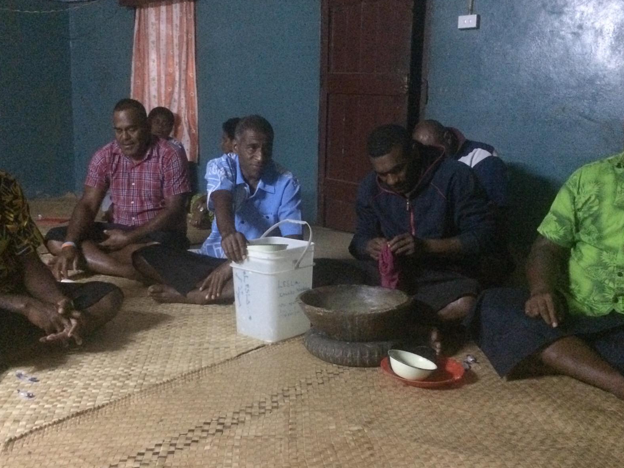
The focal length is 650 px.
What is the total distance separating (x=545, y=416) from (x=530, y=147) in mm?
2545

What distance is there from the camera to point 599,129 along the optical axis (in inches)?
155

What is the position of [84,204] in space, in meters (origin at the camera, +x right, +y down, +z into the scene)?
(-1.23, -0.16, 3.48)

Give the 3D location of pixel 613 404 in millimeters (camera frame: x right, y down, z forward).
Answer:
(973, 549, 2119)

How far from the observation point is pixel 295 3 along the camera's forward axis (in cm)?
528

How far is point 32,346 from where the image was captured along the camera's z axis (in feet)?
7.74

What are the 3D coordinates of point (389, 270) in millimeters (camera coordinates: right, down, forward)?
(313, 148, 2629)

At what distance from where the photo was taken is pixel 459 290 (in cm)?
263

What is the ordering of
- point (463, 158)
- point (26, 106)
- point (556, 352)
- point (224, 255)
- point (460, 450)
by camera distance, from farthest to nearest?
point (26, 106) > point (463, 158) > point (224, 255) > point (556, 352) > point (460, 450)

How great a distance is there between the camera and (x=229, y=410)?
2.00 meters

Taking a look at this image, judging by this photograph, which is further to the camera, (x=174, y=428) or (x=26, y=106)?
(x=26, y=106)

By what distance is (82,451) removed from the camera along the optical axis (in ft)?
5.69

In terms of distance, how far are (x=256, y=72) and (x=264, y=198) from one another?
112 inches

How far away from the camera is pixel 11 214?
236 centimetres

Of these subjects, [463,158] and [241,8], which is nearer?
[463,158]

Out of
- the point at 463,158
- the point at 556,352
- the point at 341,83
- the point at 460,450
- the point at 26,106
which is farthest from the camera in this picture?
the point at 26,106

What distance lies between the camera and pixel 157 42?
629 centimetres

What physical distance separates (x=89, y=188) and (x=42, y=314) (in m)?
1.40

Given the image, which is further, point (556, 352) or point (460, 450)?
point (556, 352)

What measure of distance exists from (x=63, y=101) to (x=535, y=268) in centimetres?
606

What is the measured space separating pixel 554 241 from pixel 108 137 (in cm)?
560

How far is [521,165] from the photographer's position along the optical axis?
4.26m

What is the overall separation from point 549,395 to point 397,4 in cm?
317
